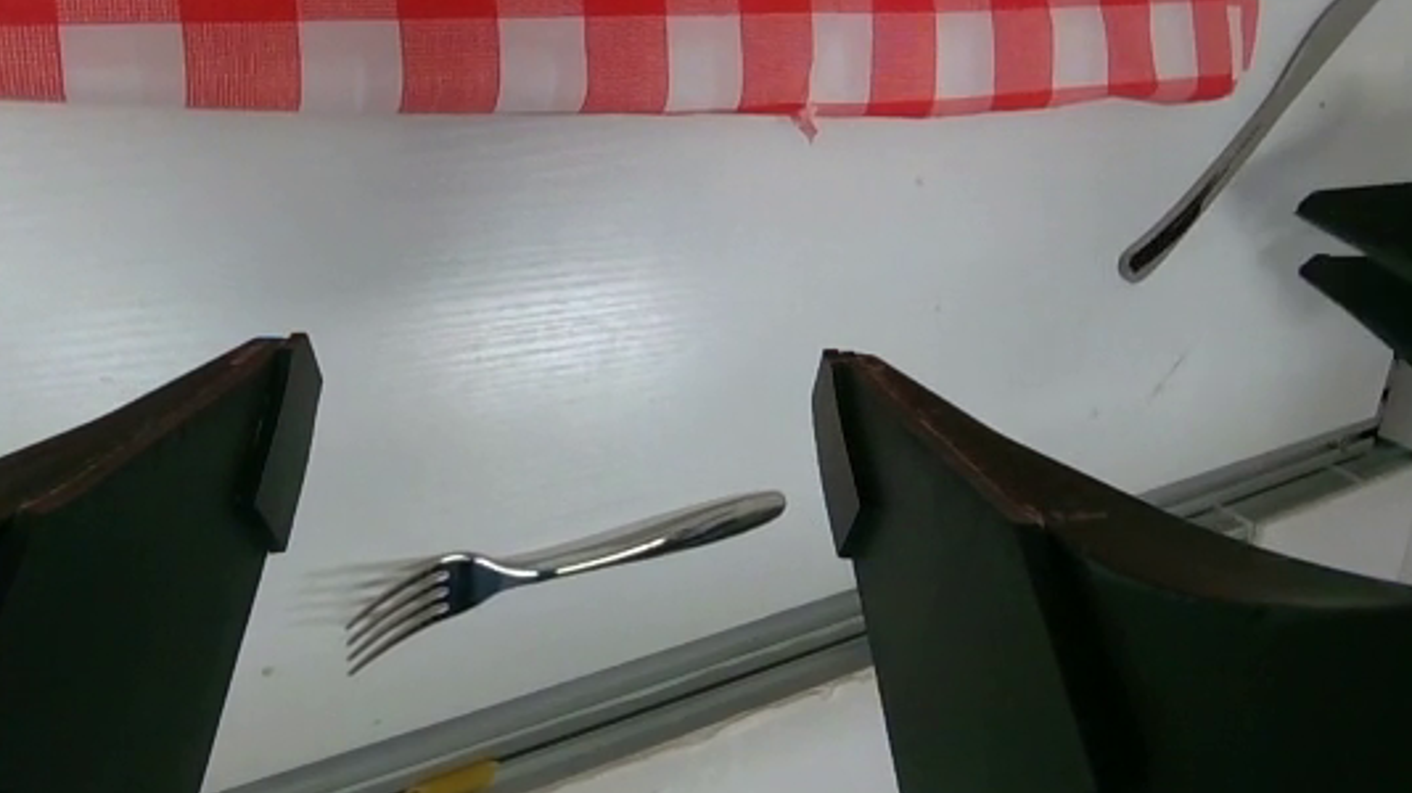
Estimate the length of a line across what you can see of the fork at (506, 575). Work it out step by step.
True size ≈ 15.4 cm
Edge pixels: (346, 633), (717, 499)
Apparent size = sqrt((717 - 346)^2 + (633 - 499)^2) = 394 px
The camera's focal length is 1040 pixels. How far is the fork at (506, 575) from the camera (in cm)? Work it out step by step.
Distance from the camera = focal length * true size / apparent size = 1040 * 15.4 / 394 = 40.6 cm
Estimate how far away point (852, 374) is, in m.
0.14
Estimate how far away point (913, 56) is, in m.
0.37
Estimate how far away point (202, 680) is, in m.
0.12
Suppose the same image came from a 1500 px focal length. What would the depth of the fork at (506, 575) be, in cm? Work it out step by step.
Distance from the camera = focal length * true size / apparent size = 1500 * 15.4 / 394 = 58.6 cm
